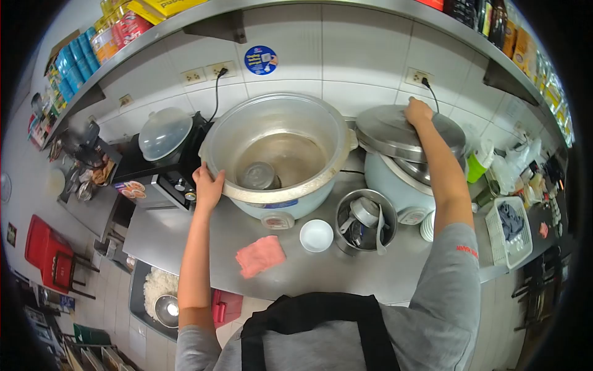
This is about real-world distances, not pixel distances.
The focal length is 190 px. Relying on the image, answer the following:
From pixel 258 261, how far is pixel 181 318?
0.328m

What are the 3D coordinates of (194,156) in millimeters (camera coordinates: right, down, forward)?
(-329, -115, 589)

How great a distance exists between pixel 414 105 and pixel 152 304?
134.9 cm

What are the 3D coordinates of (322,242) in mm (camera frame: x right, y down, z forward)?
(106, 168, 589)

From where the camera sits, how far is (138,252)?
2.231 feet

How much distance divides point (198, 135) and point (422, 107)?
73.9 centimetres

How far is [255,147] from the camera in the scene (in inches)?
28.56

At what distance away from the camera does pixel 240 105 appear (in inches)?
23.87

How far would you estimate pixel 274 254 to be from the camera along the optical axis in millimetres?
586

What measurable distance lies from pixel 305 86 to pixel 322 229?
1.695 ft

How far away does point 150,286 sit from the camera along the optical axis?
2.234 feet

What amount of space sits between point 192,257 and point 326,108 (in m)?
0.562

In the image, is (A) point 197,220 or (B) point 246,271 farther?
(B) point 246,271

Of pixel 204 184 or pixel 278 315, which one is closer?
pixel 278 315

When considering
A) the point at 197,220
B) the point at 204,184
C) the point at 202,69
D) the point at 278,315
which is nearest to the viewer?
the point at 278,315

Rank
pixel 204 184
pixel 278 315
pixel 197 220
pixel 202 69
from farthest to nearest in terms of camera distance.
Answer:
pixel 202 69, pixel 204 184, pixel 197 220, pixel 278 315

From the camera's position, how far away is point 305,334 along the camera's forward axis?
0.201 metres

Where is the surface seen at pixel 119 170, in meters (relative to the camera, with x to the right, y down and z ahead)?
(-1.427, -0.164, 1.102)

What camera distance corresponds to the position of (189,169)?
1.899ft

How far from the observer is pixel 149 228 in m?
0.706

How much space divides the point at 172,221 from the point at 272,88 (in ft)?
2.322

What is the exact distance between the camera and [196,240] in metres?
0.349

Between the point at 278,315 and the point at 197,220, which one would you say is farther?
the point at 197,220
